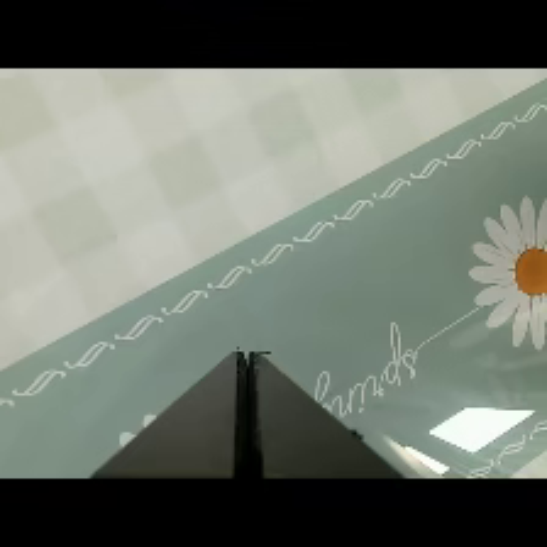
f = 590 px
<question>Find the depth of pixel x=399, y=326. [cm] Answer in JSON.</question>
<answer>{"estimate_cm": 42.7}</answer>
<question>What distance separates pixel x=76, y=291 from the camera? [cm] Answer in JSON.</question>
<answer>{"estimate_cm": 36.2}</answer>
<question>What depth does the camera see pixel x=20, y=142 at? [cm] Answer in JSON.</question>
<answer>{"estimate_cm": 35.3}</answer>
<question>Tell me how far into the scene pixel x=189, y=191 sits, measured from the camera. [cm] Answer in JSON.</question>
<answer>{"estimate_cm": 38.3}</answer>
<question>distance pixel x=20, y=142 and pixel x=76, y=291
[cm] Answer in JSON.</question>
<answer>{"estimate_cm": 9.6}</answer>
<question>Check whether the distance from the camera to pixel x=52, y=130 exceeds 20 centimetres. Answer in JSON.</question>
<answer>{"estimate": true}</answer>
